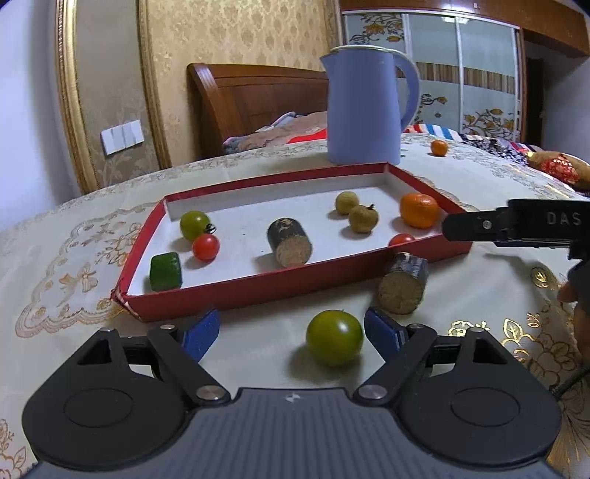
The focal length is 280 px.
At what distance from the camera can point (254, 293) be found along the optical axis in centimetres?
19.6

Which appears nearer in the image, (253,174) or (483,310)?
(483,310)

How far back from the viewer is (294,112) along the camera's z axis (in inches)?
68.79

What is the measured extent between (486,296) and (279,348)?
170 millimetres

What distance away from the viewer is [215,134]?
3.782ft

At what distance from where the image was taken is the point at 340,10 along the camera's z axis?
8.577 feet

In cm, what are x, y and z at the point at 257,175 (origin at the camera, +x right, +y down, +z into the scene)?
(-6.1, -12.5, 48.0)

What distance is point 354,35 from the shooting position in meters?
2.812

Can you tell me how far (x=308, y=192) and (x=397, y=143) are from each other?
0.249 metres

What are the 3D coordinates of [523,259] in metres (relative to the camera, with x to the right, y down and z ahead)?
(0.241, 0.015, 0.213)

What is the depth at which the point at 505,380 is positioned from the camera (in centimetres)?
5.2

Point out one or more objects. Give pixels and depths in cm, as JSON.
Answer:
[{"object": "shallow red cardboard tray", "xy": [258, 286], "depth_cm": 19.1}]

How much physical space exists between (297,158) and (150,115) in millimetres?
736

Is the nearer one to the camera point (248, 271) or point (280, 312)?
point (280, 312)

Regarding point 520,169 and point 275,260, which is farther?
point 520,169

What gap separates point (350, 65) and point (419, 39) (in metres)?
3.400

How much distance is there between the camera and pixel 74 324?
0.187m

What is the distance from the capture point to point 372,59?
387 millimetres
